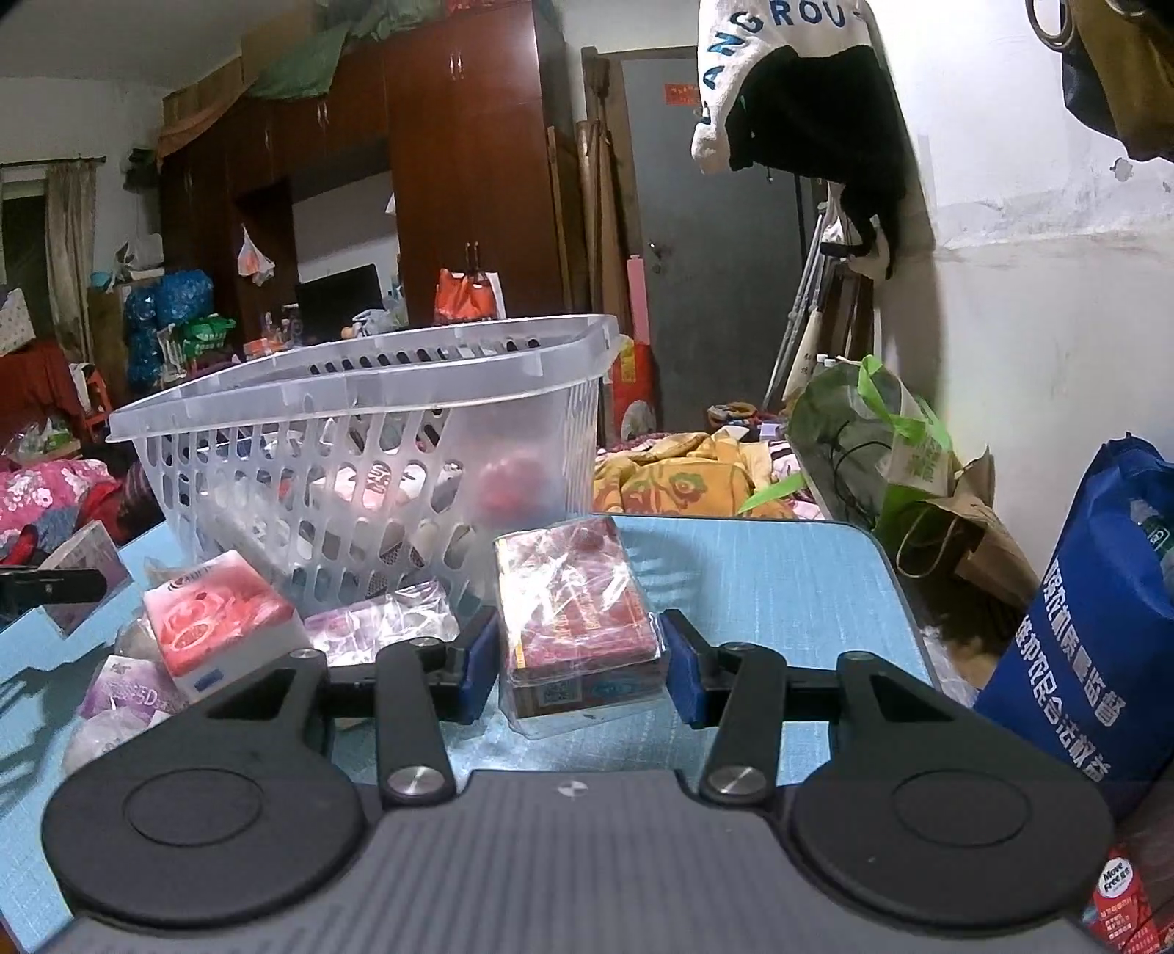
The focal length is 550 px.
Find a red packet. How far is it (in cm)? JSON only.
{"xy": [577, 624], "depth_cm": 12.3}
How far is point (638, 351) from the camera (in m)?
2.551
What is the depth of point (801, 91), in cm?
86.8
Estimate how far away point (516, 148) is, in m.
2.080
